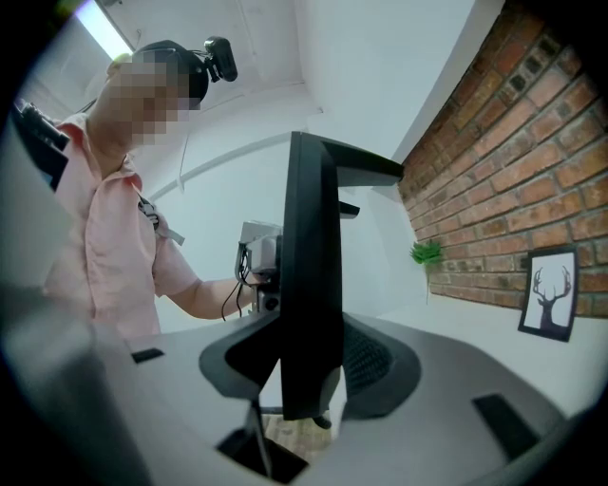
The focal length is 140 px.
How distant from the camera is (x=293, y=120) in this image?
1018 mm

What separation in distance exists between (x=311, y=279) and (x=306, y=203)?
0.05 m

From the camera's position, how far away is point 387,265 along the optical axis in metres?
0.68

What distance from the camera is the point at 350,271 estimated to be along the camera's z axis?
0.78 metres

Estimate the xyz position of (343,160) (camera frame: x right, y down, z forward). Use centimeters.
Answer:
(3.1, -7.1, 11.6)

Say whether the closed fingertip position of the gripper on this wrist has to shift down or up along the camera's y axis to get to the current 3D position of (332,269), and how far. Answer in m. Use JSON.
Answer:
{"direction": "up", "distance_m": 0.033}

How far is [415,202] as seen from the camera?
0.61m

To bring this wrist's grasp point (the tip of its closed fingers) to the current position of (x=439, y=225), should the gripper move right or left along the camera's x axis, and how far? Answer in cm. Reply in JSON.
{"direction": "right", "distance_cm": 57.5}

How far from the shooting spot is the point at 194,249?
90.3 cm

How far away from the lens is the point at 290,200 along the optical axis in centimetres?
10.0

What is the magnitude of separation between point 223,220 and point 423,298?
4.385ft

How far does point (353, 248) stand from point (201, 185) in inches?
50.97

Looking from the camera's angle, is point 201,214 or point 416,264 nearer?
point 416,264

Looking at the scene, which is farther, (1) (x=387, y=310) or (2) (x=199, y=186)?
(2) (x=199, y=186)

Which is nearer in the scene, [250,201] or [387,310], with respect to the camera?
[387,310]

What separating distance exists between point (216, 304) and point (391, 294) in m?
0.79

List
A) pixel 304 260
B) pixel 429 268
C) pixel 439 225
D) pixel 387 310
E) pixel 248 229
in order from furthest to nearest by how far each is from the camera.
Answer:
pixel 387 310 > pixel 429 268 > pixel 439 225 > pixel 248 229 > pixel 304 260

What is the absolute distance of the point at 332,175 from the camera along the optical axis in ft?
0.36

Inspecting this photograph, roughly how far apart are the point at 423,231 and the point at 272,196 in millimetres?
925

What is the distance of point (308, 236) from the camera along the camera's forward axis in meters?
0.10

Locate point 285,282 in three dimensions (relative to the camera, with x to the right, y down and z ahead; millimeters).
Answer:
(-15, 28, 92)

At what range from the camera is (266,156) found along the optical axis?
1.01 metres

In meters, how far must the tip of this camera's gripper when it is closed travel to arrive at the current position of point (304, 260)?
0.04

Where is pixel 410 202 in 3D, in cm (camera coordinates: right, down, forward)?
(54.1, -20.0, 65.0)

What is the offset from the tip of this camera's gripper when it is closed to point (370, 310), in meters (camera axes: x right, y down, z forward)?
(0.362, 0.348, 0.622)

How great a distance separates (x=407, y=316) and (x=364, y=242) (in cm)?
47.1

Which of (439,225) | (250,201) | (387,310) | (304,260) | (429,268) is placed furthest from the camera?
(250,201)
